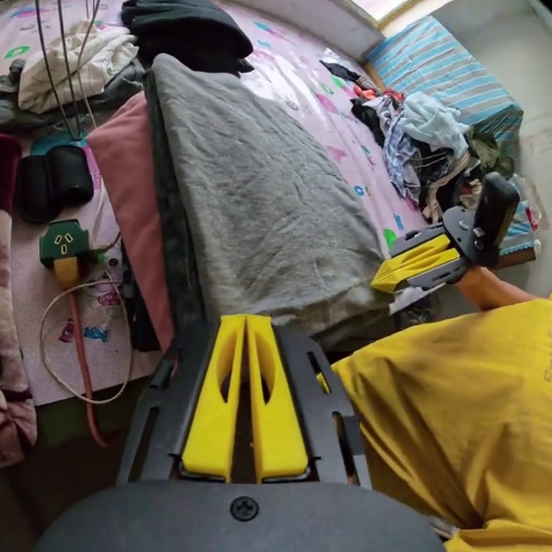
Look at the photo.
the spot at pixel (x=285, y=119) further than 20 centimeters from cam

yes

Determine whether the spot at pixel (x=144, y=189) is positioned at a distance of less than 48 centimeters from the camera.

yes

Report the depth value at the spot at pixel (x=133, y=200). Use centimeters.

23.2 centimeters

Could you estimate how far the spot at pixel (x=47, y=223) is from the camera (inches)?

12.8 inches

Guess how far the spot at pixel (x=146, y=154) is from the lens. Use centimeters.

23.3 centimeters

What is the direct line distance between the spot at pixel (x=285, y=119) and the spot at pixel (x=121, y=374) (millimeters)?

472 millimeters

